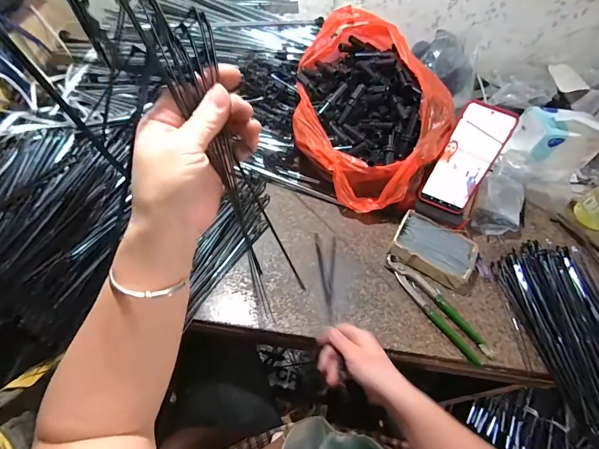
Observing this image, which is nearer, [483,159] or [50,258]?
[50,258]

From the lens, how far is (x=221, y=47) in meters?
0.60

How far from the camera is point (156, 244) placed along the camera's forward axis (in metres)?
0.22

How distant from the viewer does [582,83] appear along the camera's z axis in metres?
0.70

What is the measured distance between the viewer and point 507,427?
2.976 feet

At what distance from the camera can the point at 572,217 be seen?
67.1 centimetres

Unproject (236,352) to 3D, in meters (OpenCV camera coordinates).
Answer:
(-0.117, 0.238, 0.582)

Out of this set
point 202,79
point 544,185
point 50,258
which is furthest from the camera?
point 544,185

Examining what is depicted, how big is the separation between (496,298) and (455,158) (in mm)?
239

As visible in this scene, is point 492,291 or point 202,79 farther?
point 492,291

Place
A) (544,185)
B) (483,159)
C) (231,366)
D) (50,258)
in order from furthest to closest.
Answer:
1. (544,185)
2. (231,366)
3. (483,159)
4. (50,258)

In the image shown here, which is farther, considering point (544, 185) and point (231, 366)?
point (544, 185)

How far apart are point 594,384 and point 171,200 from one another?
60.0 cm

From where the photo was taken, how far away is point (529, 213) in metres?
0.66

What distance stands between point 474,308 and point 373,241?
0.627 feet

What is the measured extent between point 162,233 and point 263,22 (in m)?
0.65

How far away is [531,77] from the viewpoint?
2.360ft

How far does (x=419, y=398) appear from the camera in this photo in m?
0.37

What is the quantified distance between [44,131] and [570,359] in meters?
0.87

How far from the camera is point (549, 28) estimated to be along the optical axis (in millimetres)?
724

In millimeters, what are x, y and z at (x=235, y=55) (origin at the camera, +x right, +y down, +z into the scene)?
(-114, -301, 583)

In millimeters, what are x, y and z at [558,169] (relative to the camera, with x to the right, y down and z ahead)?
(513, -107, 650)

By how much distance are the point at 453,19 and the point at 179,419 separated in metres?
0.94
